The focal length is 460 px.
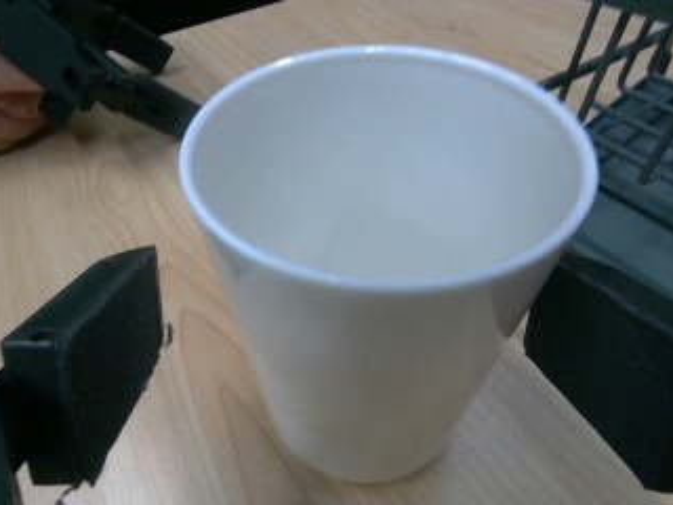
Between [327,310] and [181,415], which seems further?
[181,415]

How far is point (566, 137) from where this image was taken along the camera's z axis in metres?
0.096

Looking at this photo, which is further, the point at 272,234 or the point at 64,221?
the point at 64,221

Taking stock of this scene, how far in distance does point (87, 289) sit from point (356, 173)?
3.23 inches

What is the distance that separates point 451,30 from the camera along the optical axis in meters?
0.360

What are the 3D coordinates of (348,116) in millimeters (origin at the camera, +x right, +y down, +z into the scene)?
(3, -36, 123)

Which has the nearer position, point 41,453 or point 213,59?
point 41,453

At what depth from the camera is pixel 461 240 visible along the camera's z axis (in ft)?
0.435

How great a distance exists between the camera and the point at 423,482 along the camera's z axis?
14.0cm

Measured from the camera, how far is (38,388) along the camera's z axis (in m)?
0.059

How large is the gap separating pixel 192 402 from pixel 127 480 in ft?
0.100

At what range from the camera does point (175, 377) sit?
0.163m

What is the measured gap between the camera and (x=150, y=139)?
269 mm

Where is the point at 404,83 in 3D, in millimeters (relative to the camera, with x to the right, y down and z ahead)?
(17, -43, 119)

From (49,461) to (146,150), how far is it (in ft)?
0.755

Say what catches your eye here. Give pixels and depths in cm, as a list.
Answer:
- upright white cup [383, 240]: 14.4 cm

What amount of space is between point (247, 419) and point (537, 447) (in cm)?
9.3

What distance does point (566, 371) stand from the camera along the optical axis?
0.086 m
